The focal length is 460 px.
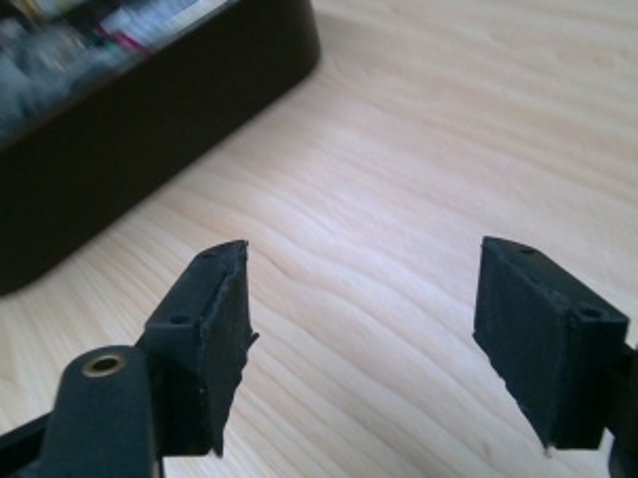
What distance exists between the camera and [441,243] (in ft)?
0.61

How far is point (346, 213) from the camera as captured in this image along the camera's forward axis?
0.673 feet

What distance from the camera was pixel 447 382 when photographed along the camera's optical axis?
15.2 centimetres

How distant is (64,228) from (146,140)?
0.06 m

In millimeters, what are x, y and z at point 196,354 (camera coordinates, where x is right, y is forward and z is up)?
(-18, 69, -17)

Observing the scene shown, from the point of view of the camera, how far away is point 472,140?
0.709ft

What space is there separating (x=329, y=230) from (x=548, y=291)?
0.13m

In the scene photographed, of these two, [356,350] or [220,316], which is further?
[356,350]

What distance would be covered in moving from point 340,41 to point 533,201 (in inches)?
6.70

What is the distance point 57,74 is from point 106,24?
0.06 meters

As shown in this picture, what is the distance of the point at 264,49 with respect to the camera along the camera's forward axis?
0.784ft

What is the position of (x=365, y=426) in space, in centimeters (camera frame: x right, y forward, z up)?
(1.5, 15.0, -6.1)

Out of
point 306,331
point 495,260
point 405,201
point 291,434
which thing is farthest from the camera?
point 405,201

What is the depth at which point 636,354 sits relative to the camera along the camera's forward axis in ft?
0.21

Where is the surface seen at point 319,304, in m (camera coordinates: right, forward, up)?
(0.000, 0.180, -0.026)

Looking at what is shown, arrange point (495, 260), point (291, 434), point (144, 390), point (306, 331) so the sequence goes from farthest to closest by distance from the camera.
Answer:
point (306, 331) > point (291, 434) > point (495, 260) > point (144, 390)

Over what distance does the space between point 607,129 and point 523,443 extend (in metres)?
0.15

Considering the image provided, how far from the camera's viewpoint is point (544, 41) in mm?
250

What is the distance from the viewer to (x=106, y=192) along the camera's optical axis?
21.6 cm

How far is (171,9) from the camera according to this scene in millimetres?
247

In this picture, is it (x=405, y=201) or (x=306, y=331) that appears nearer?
(x=306, y=331)

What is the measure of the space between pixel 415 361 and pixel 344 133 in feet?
0.42

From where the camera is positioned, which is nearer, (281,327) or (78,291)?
(281,327)
